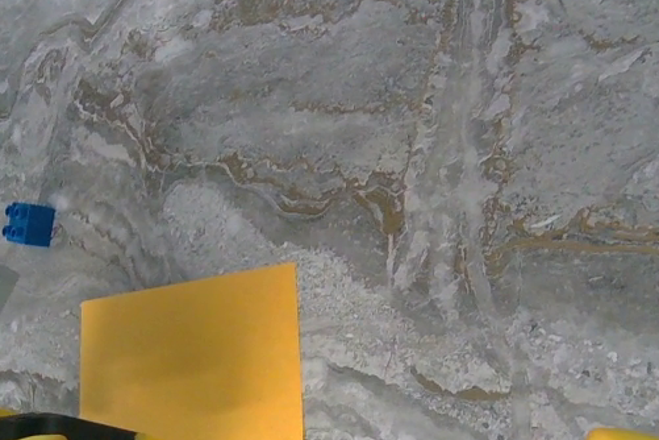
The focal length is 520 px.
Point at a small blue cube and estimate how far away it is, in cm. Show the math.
Location: (28, 223)
Endpoints: (9, 220), (53, 228)
Size in the image = sqrt((53 - 9)**2 + (228 - 220)**2) = 45 px
Actual size ~ 3.4 cm
Distance = focal length * actual size / size in the image = 520 * 3.4 / 45 = 39.3 cm
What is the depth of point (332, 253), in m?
0.240
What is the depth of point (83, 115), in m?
0.392
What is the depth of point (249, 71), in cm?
28.6
